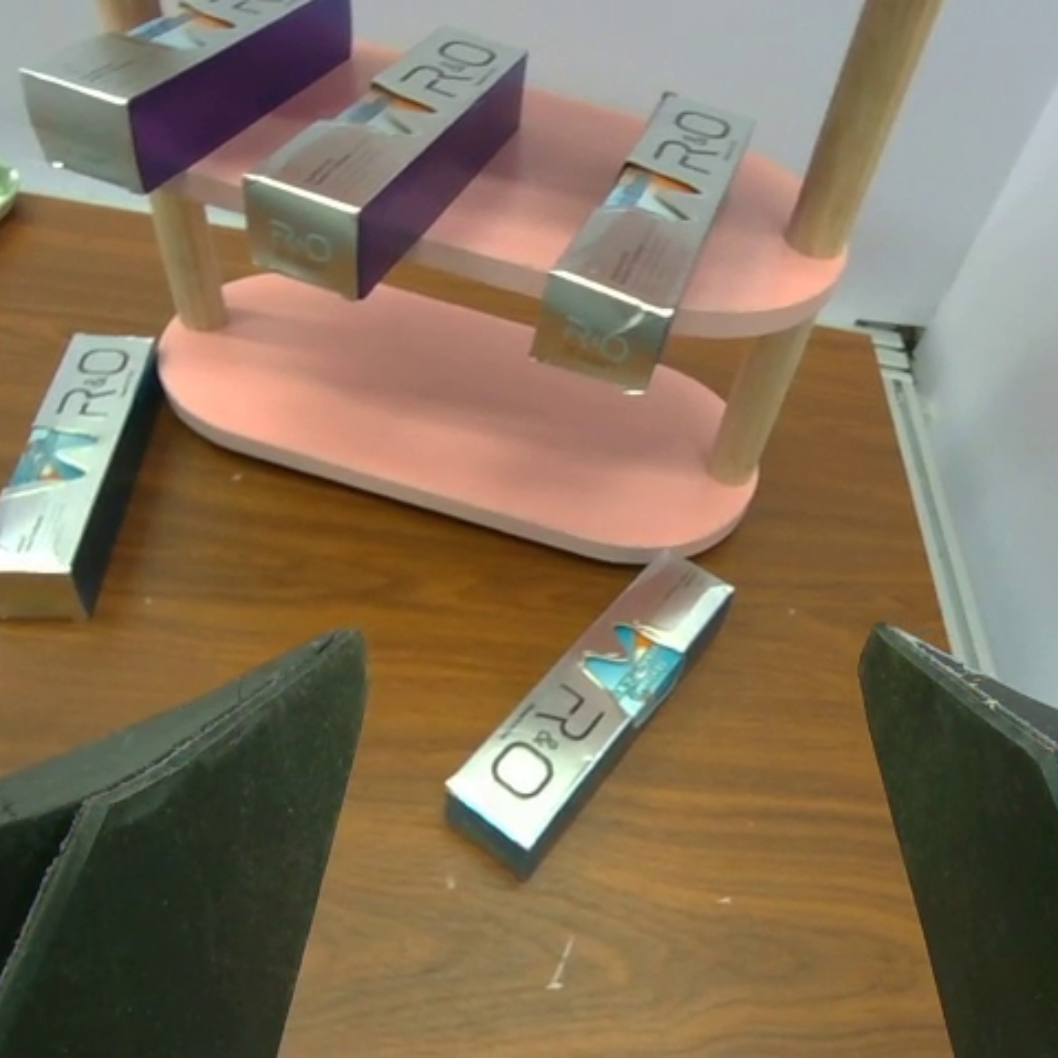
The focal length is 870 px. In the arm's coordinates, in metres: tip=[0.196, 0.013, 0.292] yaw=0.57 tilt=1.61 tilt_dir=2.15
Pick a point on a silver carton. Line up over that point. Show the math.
Silver carton: at (40, 556)
Spot straight below the gripper: (507, 1038)
Error right in the picture: about -0.248 m
Error up in the picture: about 0.190 m
Picture right, in the arm's axes = (cos(yaw), sin(yaw)) = (cos(0.57), sin(0.57)) = (0.842, 0.540)
Picture up, in the arm's axes = (-sin(yaw), cos(yaw)) = (-0.540, 0.842)
Move = error right * picture right + error up * picture up = -0.248 * (0.842, 0.540) + 0.190 * (-0.540, 0.842) = (-0.311, 0.026) m
Goal = tip + move = (0.196, 0.013) + (-0.311, 0.026) = (-0.115, 0.039) m
Distance to move = sqrt((-0.311)^2 + 0.026^2) = 0.312 m
Lined up before the move (within 0.02 m)? 0.312 >= 0.02, so no
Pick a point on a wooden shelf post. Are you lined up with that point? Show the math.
Wooden shelf post: at (834, 181)
Spot straight below the gripper: (507, 1038)
Error right in the picture: about 0.109 m
Error up in the picture: about 0.305 m
Picture right, in the arm's axes = (cos(yaw), sin(yaw)) = (cos(0.57), sin(0.57)) = (0.842, 0.540)
Picture up, in the arm's axes = (-sin(yaw), cos(yaw)) = (-0.540, 0.842)
Move = error right * picture right + error up * picture up = 0.109 * (0.842, 0.540) + 0.305 * (-0.540, 0.842) = (-0.073, 0.316) m
Goal = tip + move = (0.196, 0.013) + (-0.073, 0.316) = (0.123, 0.329) m
Distance to move = sqrt((-0.073)^2 + 0.316^2) = 0.324 m
Lined up (within 0.02 m)? 0.324 >= 0.02, so no
